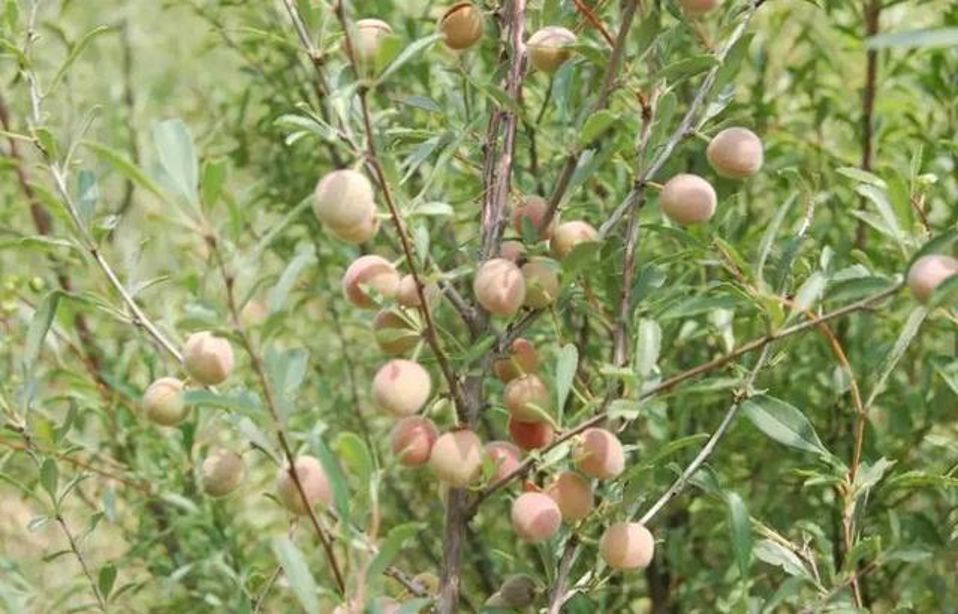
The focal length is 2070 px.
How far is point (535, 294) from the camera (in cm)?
71.4
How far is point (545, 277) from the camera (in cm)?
71.1
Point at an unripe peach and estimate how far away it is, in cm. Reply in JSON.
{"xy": [343, 199], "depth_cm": 65.7}
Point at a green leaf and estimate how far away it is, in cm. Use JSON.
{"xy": [783, 423], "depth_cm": 74.6}
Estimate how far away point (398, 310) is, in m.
0.703
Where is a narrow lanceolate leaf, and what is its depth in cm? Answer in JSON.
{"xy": [897, 351], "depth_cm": 74.2}
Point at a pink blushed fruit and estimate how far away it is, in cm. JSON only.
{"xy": [401, 387], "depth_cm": 68.8}
